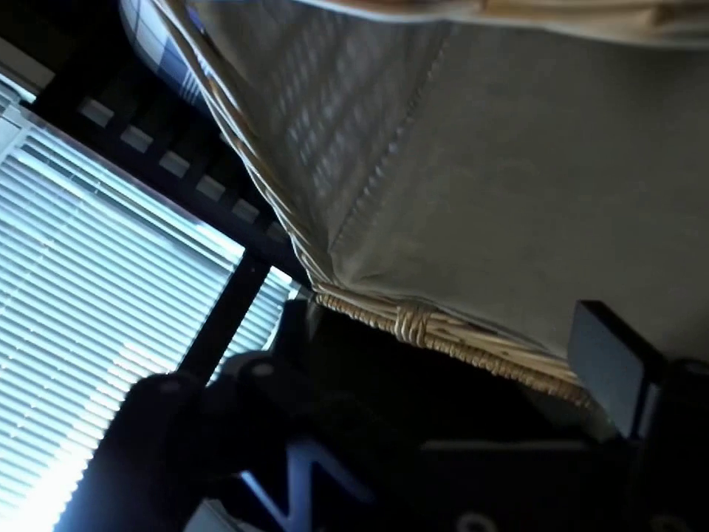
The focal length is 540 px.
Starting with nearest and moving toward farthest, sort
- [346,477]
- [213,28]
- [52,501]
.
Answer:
[346,477]
[213,28]
[52,501]

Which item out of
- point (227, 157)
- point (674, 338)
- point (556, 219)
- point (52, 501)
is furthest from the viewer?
point (227, 157)

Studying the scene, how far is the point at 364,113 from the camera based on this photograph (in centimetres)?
43.4

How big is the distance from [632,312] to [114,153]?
1.20 metres

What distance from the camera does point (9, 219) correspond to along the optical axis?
119.0 cm

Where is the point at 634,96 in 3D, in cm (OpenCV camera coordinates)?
(23.8, -14.4, 47.0)

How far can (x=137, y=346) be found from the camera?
129.2 centimetres

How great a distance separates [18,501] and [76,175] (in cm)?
73.3

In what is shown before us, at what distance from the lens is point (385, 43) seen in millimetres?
413

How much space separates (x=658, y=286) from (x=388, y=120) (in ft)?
0.82

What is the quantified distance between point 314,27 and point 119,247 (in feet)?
3.67

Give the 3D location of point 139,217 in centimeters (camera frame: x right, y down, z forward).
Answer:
(-53.6, -12.1, 133.6)

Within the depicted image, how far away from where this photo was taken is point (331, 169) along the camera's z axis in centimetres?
42.0

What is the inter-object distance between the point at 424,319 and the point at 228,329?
1047 millimetres

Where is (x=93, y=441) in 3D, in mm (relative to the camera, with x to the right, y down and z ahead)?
(-592, 398, 1208)

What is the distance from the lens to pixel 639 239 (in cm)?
41.6

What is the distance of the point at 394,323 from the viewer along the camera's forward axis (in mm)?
458

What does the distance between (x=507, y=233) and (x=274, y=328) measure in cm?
115.0

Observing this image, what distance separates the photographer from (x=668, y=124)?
45.0cm

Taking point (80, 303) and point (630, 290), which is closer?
point (630, 290)

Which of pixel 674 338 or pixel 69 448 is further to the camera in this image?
pixel 69 448

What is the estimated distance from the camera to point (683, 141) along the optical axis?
440 mm

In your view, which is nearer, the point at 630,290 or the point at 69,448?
the point at 630,290
